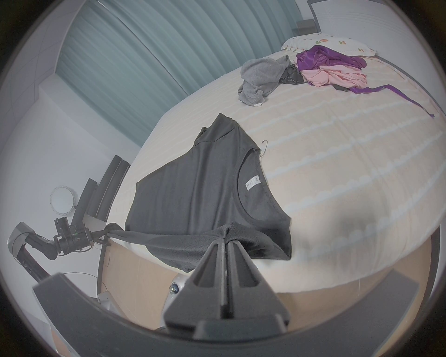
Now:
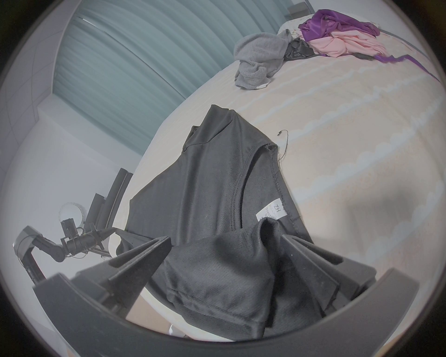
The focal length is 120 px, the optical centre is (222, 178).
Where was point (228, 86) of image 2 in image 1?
[232, 95]
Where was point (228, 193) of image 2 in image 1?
[229, 174]
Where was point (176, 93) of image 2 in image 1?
[180, 89]
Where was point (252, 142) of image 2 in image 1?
[246, 145]
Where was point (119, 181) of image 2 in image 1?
[113, 168]
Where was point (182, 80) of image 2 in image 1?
[187, 77]
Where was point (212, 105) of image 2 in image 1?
[220, 113]
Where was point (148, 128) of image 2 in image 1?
[147, 119]
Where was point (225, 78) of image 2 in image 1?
[229, 86]
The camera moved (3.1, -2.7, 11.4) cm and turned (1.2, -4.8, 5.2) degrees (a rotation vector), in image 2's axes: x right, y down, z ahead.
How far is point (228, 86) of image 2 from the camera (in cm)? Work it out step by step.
Match in image 1: (232, 95)
Lens distortion: too large to triangulate
Depth by eye ≈ 41.8 cm
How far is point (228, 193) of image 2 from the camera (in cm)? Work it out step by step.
Match in image 1: (229, 174)
Lens distortion: small
Corrected for the turn = (229, 174) rotated by (-1.2, 4.8, -5.2) degrees = (239, 175)
Disparity in y = 175 - 193 = -18 px
Pixels from centre = 175 - 178 = -3 px
Depth = (focal length * move down - pixels from centre * move ahead) / disparity = (120 * (-2.7) - (-3) * 11.4) / (-18) = (-324 - (-34.2)) / (-18) = -289.8 / (-18) = 16.1 cm
